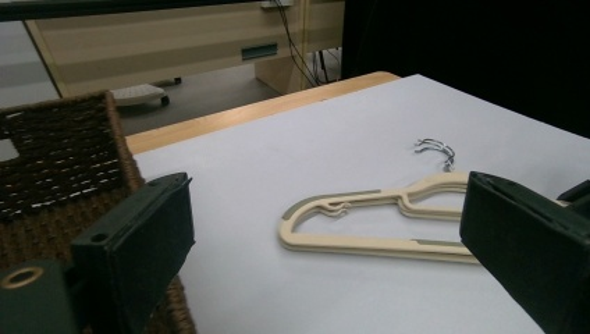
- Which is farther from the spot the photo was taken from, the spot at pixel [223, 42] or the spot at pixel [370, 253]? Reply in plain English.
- The spot at pixel [223, 42].
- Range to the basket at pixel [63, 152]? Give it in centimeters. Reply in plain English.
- I'd say 31.5 cm.
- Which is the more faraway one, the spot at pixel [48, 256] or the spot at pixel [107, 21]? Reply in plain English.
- The spot at pixel [107, 21], by depth.
